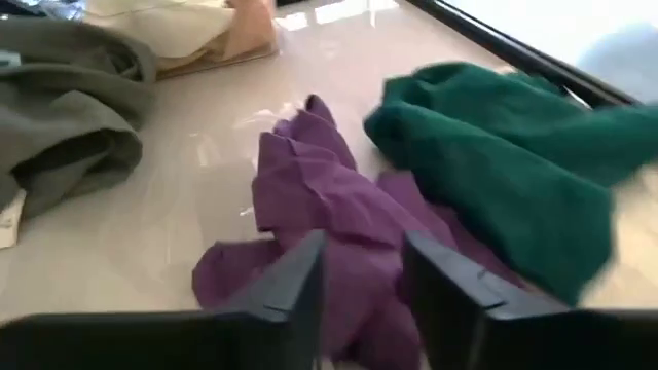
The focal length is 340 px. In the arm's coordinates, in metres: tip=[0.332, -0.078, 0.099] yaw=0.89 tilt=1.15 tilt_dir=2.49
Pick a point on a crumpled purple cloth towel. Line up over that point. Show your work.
Crumpled purple cloth towel: at (320, 222)
Where the gripper would land: (368, 326)
Error right in the image ≈ -0.021 m
Error up in the image ≈ 0.047 m
Image right, in the arm's axes = (cos(yaw), sin(yaw)) = (cos(0.89), sin(0.89)) = (0.629, 0.777)
Image up, in the arm's axes = (-sin(yaw), cos(yaw)) = (-0.777, 0.629)
Move = error right × image right + error up × image up = -0.021 × (0.629, 0.777) + 0.047 × (-0.777, 0.629) = (-0.050, 0.013) m
New position = tip + move = (0.332, -0.078) + (-0.050, 0.013) = (0.282, -0.065) m
Distance to move = √((-0.050)² + 0.013²) = 0.052 m
Lined up before the move (within 0.02 m)? 0.052 ≥ 0.02, so no
